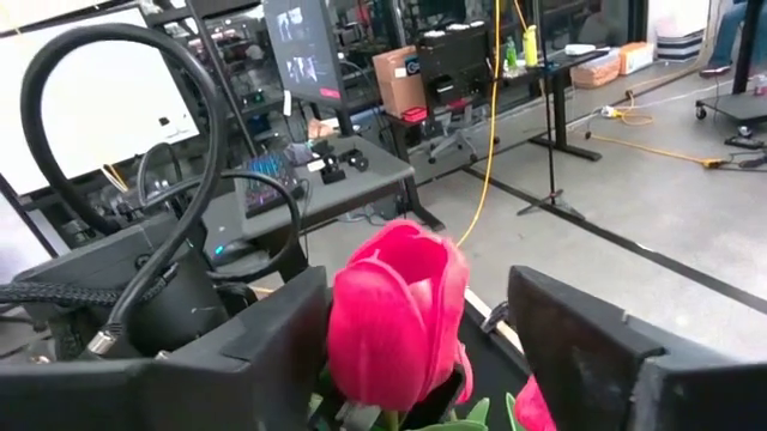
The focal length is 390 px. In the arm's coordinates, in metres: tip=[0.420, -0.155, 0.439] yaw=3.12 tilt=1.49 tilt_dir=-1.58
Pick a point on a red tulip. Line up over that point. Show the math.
Red tulip: pixel (396, 317)
Where the gripper would land: (452, 384)
Gap right in the picture ≈ -0.007 m
Gap up in the picture ≈ -0.026 m (measured in the arm's xy plane; from this camera angle, the point appears above the landing spot)
Picture right, in the arm's axes = (cos(yaw), sin(yaw)) = (cos(3.12), sin(3.12)) = (-1.000, 0.022)
Picture up, in the arm's axes = (-sin(yaw), cos(yaw)) = (-0.022, -1.000)
Move = gap right · picture right + gap up · picture up = -0.007 · (-1.000, 0.022) + (-0.026) · (-0.022, -1.000) = (0.008, 0.026) m
New position = tip + move = (0.420, -0.155) + (0.008, 0.026) = (0.428, -0.129) m
Distance to move = √(0.008² + 0.026²) = 0.027 m
Lined up before the move (within 0.02 m)? 0.027 ≥ 0.02, so no
